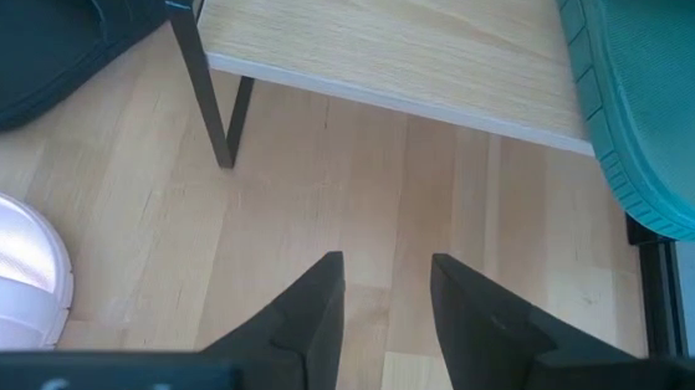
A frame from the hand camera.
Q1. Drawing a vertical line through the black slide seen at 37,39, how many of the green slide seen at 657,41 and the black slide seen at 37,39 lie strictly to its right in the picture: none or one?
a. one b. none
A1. a. one

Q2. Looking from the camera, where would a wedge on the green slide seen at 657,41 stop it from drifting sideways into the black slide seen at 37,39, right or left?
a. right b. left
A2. b. left

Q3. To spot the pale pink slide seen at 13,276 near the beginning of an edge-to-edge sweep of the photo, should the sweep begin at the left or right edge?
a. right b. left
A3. b. left

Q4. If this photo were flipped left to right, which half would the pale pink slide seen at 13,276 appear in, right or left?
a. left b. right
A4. b. right

